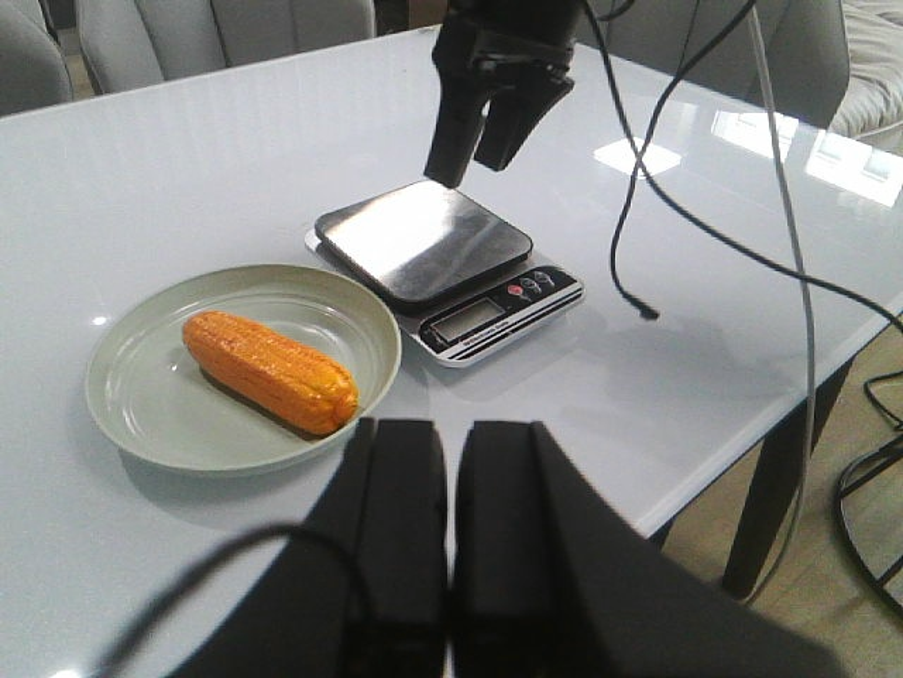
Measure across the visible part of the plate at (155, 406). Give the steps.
Real size ≈ 19.2 cm
Edges: (88, 370), (397, 370)
Size in the image = 397 - 88 = 309 px
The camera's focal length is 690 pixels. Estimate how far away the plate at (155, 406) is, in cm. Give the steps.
Depth = focal length · real size / size in the image = 690 · 19.2 / 309 = 42.9 cm
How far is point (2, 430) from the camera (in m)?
0.431
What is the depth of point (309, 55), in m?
0.990
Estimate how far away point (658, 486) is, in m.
0.417
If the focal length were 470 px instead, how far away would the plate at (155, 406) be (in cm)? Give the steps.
Depth = focal length · real size / size in the image = 470 · 19.2 / 309 = 29.2 cm
